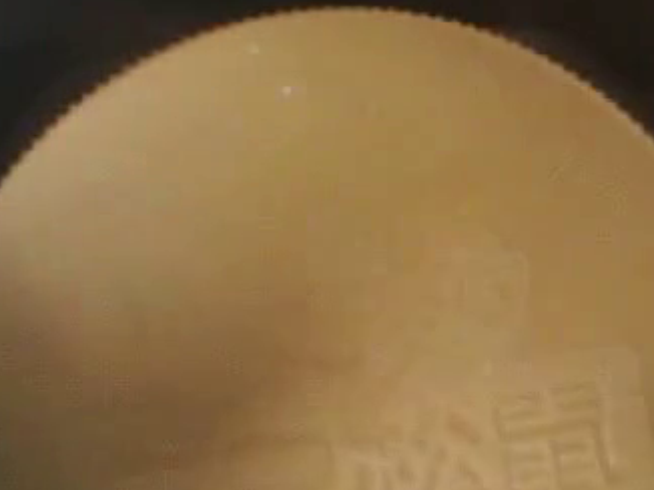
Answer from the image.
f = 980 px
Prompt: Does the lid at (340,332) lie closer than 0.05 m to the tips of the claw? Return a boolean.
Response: true

